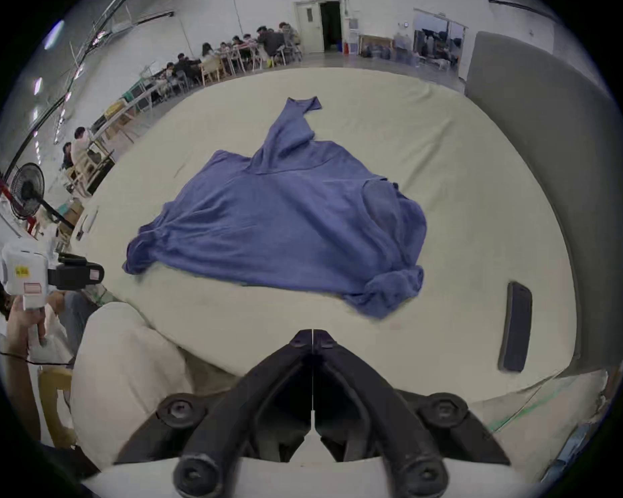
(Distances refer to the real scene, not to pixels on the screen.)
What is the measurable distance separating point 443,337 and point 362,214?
20.0 cm

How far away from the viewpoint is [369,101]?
0.493 metres

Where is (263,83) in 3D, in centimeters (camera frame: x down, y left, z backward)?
(-86.9, 24.9, -72.8)

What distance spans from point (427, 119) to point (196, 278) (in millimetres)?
731

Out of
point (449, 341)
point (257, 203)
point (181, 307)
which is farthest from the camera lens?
point (257, 203)

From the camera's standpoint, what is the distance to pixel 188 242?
0.945ft

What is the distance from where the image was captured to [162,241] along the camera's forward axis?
0.294 metres

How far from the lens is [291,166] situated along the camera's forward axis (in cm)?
35.0

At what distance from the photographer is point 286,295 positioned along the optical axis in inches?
9.42

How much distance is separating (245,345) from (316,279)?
0.418 feet

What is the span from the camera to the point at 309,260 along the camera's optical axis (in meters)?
0.258

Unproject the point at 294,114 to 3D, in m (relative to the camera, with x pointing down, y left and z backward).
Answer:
(-0.381, 0.047, -0.450)

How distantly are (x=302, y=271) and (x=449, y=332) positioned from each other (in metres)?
0.215

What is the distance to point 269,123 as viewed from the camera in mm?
457

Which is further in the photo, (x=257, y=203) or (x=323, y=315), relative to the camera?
(x=257, y=203)

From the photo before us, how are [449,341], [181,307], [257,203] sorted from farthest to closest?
[257,203]
[181,307]
[449,341]

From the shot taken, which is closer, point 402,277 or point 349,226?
point 402,277

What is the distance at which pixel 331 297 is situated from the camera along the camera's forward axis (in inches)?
9.18

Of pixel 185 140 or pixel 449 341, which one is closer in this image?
pixel 449 341

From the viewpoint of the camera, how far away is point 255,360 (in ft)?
0.677

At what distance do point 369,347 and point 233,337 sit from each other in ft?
0.567

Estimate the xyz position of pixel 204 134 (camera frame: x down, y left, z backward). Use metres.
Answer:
(-0.380, 0.354, -0.492)

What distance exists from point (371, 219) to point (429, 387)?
0.236m
